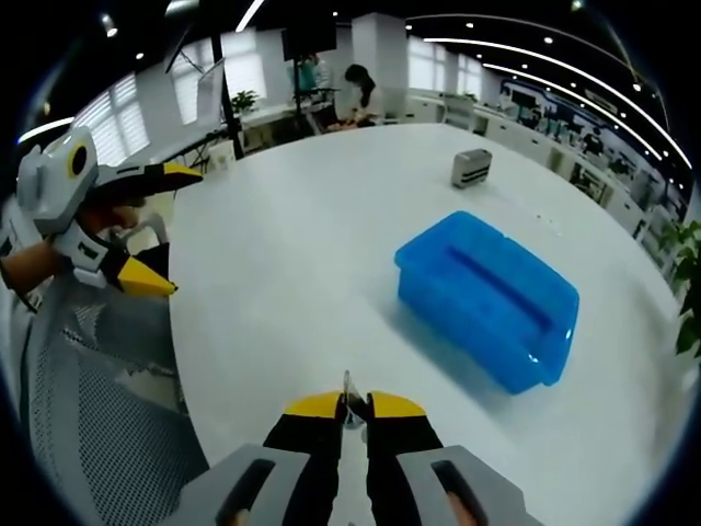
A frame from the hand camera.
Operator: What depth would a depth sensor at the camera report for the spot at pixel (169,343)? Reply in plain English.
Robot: About 8.1 inches.
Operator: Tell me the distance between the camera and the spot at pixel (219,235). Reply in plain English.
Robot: Around 12.2 inches.
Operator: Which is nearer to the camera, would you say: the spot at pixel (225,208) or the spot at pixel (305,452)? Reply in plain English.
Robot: The spot at pixel (305,452) is closer to the camera.
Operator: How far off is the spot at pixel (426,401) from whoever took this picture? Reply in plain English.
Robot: Around 6.2 inches.
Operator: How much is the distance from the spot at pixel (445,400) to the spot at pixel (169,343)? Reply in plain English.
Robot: Roughly 11.7 inches in a straight line.
